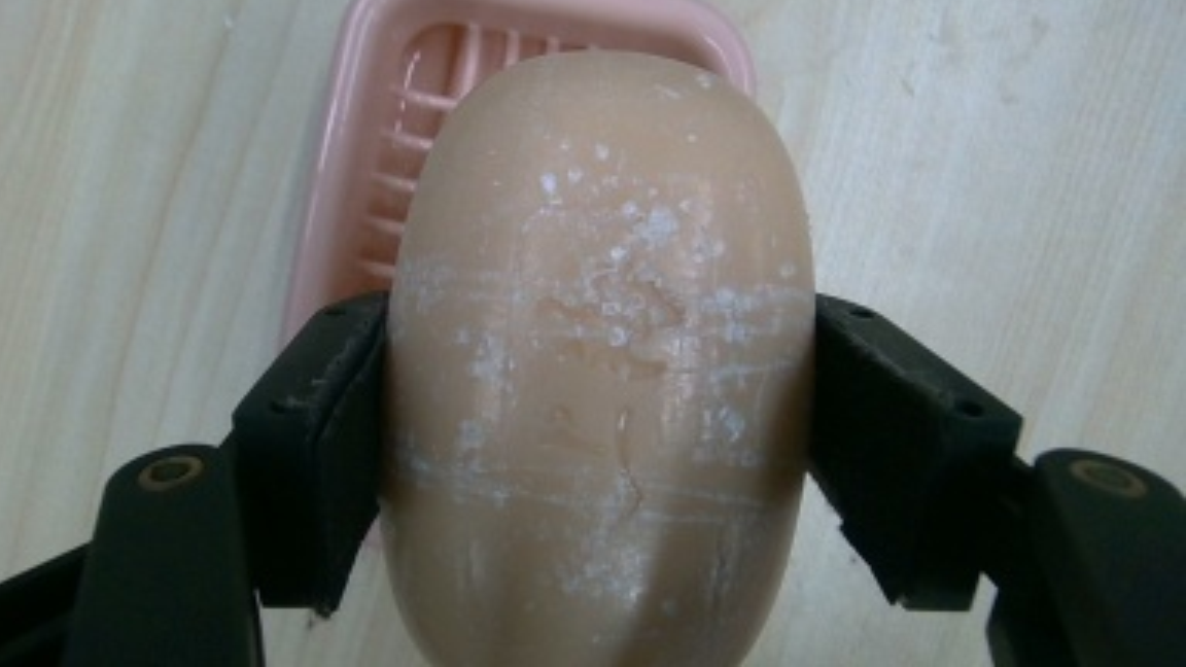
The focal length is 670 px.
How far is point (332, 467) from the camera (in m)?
0.069
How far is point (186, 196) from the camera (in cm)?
16.9
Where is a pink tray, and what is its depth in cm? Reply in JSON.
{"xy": [455, 13], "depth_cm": 13.9}
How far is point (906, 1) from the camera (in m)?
0.159
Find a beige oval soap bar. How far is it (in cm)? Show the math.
Pixel: (600, 365)
Edges: (391, 354), (811, 369)
Apparent size = √((811 − 391)² + (369 − 354)²) = 420 px
Real size ≈ 5.0 cm
Distance from the camera = focal length × real size ÷ apparent size = 670 × 5.0 ÷ 420 = 8.0 cm
